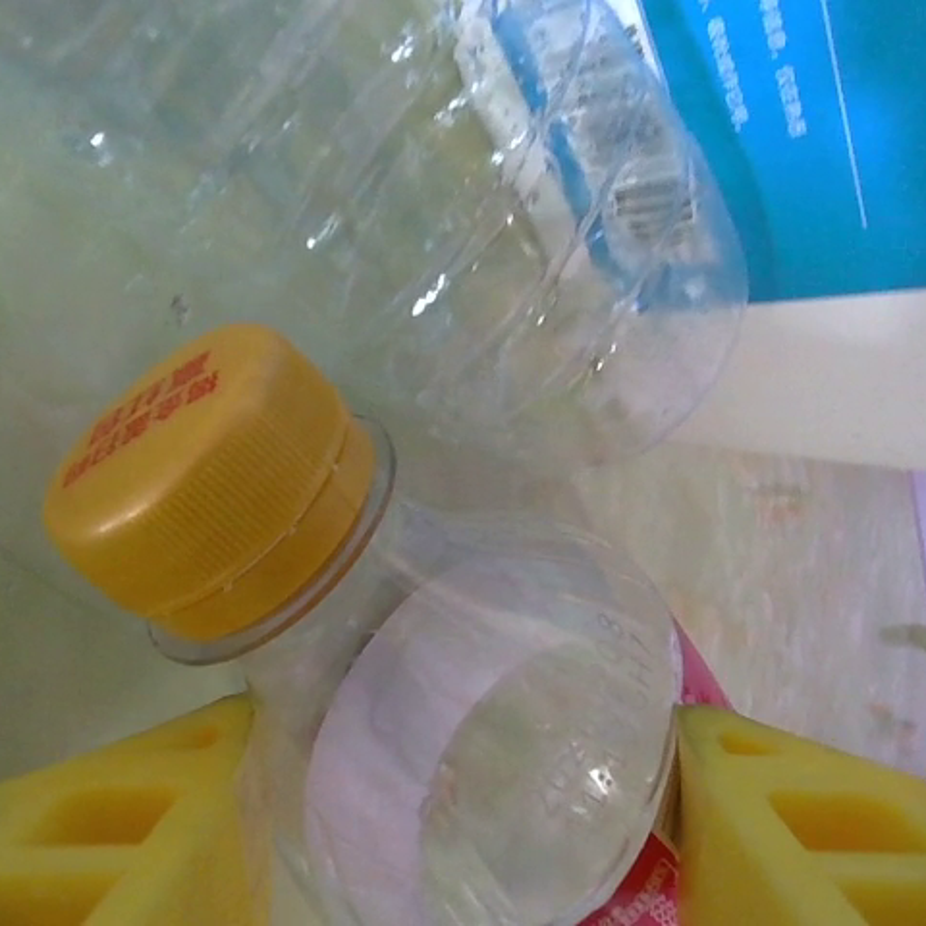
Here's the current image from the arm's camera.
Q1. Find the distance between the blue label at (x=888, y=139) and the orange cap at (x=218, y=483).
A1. Measured in 3D, the distance from the blue label at (x=888, y=139) to the orange cap at (x=218, y=483) is 0.101 meters.

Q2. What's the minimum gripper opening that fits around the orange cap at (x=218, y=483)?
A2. The real width of the orange cap at (x=218, y=483) is roughly 0.028 meters.

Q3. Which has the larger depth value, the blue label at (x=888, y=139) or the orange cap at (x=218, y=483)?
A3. Of the blue label at (x=888, y=139) and the orange cap at (x=218, y=483), the one farther from the camera is the blue label.

